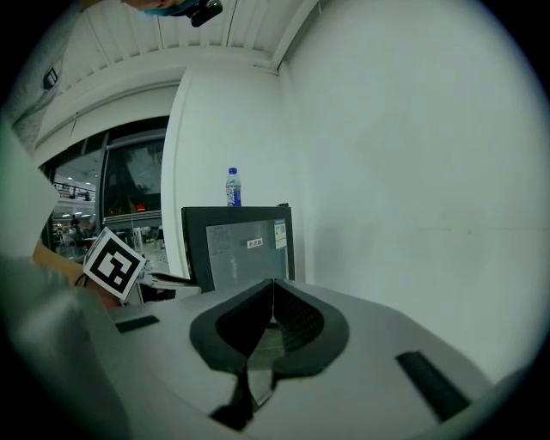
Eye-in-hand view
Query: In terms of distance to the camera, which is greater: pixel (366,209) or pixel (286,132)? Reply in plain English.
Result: Ranking pixel (366,209) and pixel (286,132) by depth, the farther comes out as pixel (286,132).
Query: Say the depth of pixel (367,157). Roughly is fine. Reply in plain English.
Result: The range from the camera to pixel (367,157) is 52 cm.
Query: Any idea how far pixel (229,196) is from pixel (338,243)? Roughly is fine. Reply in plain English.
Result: The distance of pixel (229,196) from pixel (338,243) is about 68 cm.
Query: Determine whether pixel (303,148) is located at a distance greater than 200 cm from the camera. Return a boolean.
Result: false
